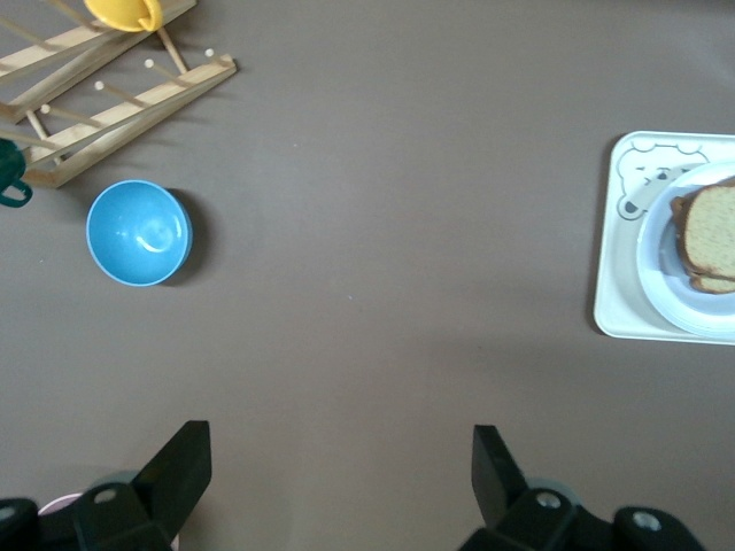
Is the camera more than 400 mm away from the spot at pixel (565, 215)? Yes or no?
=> yes
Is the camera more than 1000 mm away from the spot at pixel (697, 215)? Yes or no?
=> no
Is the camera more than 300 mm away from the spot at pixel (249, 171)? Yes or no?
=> yes
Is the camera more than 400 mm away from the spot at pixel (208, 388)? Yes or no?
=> yes
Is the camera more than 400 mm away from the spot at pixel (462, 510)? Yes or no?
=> yes
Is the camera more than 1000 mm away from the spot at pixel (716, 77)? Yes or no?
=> no
